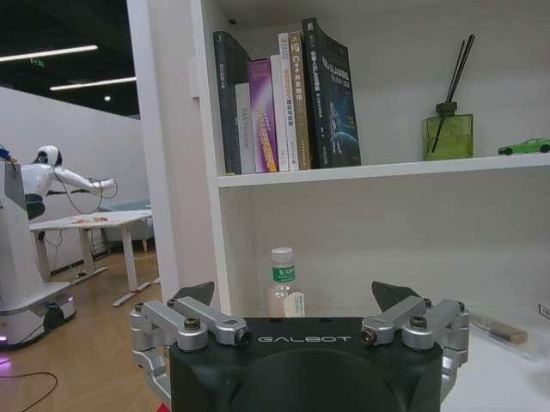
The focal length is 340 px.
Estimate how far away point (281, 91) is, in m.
0.596
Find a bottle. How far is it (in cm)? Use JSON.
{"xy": [453, 143], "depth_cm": 70.1}
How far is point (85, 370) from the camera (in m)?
2.011
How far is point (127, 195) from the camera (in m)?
5.559
